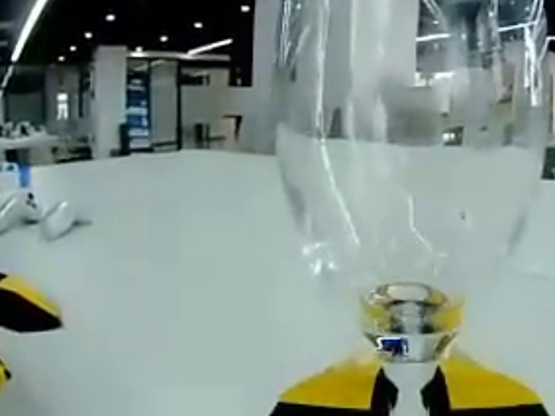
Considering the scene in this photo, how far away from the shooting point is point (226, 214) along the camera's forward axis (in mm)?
716

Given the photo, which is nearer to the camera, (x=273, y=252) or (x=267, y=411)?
(x=267, y=411)

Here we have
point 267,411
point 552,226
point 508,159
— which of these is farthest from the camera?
point 552,226

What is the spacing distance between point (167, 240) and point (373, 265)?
520mm

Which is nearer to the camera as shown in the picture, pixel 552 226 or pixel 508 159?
pixel 508 159

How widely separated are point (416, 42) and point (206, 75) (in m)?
5.49

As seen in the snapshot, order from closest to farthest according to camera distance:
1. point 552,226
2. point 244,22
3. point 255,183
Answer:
point 552,226
point 255,183
point 244,22

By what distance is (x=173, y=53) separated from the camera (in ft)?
17.74

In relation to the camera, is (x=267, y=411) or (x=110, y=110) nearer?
(x=267, y=411)

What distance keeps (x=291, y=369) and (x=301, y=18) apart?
237mm

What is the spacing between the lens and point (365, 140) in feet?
0.27

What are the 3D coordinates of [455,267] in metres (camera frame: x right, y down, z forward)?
(0.038, 0.014, 0.084)

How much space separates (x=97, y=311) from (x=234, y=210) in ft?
1.31

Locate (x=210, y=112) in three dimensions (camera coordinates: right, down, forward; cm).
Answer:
(-90.3, -119.4, 529.9)

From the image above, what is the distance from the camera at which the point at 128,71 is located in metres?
5.65

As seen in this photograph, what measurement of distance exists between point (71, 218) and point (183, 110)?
16.620ft

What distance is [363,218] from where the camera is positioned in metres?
0.09

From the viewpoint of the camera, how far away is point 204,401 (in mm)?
239

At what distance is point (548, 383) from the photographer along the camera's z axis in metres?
0.20

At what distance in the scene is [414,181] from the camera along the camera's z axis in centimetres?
8.2

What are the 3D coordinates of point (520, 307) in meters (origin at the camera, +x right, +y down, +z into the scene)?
(0.201, 0.092, 0.306)

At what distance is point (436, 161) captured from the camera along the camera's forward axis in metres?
0.08

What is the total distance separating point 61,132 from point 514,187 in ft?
21.91
